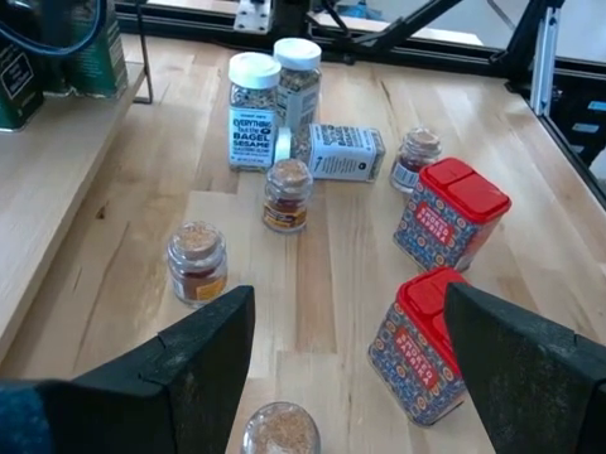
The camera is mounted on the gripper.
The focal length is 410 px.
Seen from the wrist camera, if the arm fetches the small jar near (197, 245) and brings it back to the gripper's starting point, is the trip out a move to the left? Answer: yes
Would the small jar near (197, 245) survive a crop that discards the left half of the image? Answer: no
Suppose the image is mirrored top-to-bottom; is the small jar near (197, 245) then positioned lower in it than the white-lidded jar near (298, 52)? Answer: no
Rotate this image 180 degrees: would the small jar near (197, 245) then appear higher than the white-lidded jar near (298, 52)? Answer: yes
